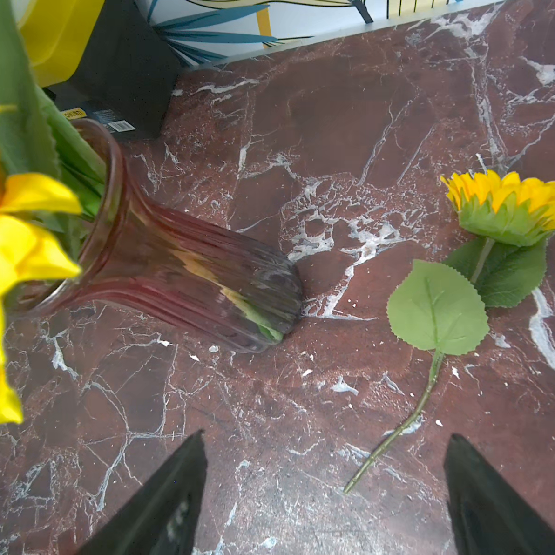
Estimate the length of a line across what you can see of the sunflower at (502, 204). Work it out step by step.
True span ≈ 4.8 cm
Opposite edges: (495, 240), (510, 172)
Span in pixels = √((510 - 495)² + (240 - 172)²) = 70 px
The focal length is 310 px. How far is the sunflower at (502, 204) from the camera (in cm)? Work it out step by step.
Depth = focal length × true span / span in pixels = 310 × 4.8 / 70 = 21.3 cm
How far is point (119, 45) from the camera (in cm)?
42.4
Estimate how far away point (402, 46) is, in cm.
37.2
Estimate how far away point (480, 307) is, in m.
0.23
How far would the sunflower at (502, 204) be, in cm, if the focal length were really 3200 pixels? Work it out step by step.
Depth = focal length × true span / span in pixels = 3200 × 4.8 / 70 = 219.4 cm
